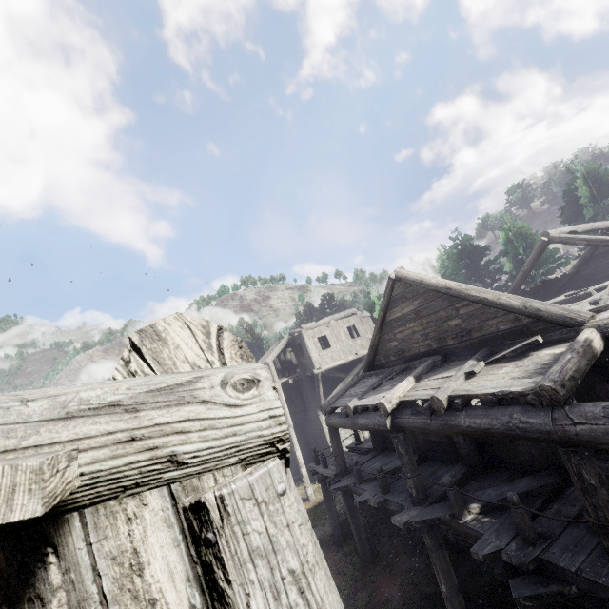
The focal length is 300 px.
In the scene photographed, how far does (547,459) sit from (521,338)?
2.84 metres

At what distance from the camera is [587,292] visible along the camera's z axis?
518 inches

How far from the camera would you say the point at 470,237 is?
33000mm

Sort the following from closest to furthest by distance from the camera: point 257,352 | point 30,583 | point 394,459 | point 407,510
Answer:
1. point 30,583
2. point 407,510
3. point 394,459
4. point 257,352

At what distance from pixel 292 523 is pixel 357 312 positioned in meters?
21.1

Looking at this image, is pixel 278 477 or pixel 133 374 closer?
pixel 278 477

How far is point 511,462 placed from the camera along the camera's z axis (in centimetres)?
782

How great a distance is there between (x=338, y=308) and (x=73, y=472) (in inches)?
3053

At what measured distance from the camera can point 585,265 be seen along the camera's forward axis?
55.5 feet

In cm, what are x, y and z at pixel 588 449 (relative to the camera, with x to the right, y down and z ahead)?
(420, 215, 450)

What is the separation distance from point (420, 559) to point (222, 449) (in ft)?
42.3

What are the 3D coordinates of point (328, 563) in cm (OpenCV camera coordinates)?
(101, 1074, 1262)

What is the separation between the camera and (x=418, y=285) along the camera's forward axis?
31.3ft

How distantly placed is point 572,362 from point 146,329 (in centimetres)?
659

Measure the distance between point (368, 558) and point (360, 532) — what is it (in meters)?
0.89

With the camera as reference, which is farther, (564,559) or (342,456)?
(342,456)

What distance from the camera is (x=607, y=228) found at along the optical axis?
1580 centimetres

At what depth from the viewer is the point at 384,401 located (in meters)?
8.30

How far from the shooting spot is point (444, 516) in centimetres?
694

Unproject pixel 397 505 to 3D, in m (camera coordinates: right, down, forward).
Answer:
(2.56, 5.56, 8.41)

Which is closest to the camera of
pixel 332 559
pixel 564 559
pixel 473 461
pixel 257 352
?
pixel 564 559

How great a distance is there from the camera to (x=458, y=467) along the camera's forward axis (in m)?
8.61

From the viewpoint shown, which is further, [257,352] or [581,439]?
[257,352]
